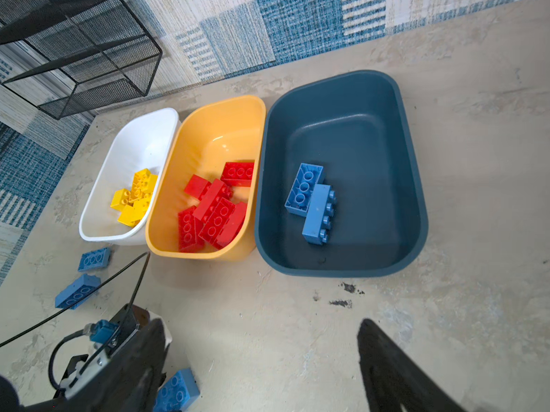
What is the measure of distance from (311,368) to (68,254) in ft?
1.71

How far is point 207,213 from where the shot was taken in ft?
1.13

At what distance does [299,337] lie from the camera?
0.27 metres

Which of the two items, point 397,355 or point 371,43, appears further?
point 371,43

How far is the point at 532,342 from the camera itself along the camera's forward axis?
0.697 ft

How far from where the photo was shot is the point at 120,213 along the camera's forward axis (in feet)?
1.47

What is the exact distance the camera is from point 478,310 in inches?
9.10

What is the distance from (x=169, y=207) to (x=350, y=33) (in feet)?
1.45

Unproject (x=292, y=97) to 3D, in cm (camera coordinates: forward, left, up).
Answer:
(34.1, -2.5, 14.6)

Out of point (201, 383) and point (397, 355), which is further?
point (201, 383)

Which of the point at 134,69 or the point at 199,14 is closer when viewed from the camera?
the point at 199,14

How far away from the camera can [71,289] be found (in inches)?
14.71

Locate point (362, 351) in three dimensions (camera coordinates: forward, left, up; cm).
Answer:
(9.6, -3.4, -5.4)

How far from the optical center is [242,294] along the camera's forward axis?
309mm

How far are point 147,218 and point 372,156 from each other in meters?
0.33

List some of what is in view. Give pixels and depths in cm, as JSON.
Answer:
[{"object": "tubs", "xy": [213, 119], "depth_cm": 41.0}]

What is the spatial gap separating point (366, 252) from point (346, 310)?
0.06 metres

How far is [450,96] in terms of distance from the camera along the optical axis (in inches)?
12.93
